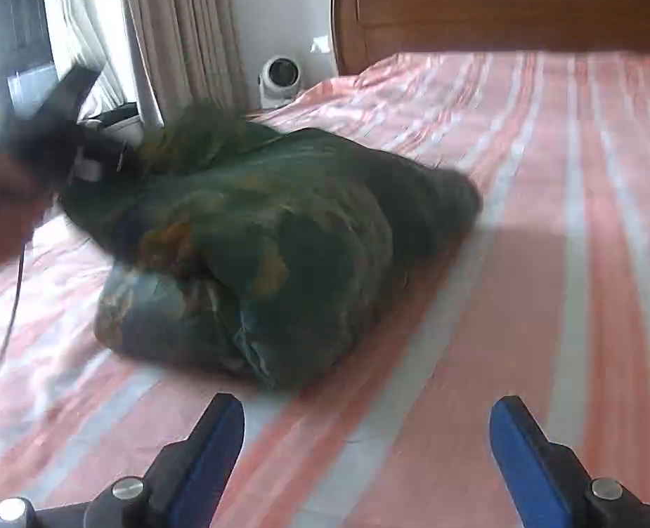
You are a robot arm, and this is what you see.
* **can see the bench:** NO
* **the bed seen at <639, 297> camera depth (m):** 0.32
